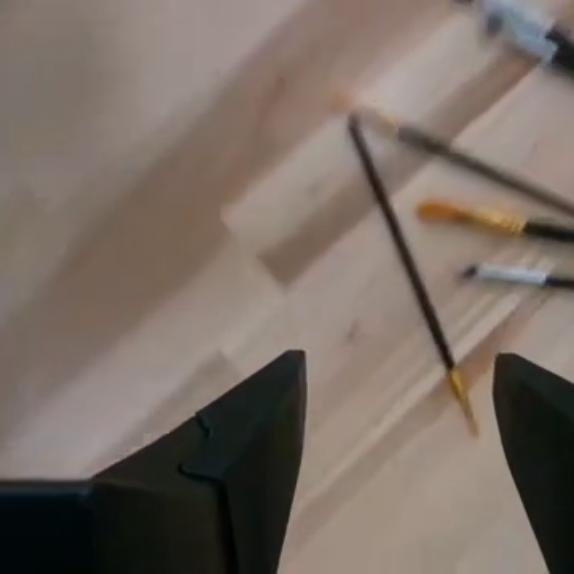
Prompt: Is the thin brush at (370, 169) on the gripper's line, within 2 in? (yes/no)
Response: yes

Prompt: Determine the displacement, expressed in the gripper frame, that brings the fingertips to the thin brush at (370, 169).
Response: left: 0.1 in, then up: 1.1 in, then forward: 5.6 in

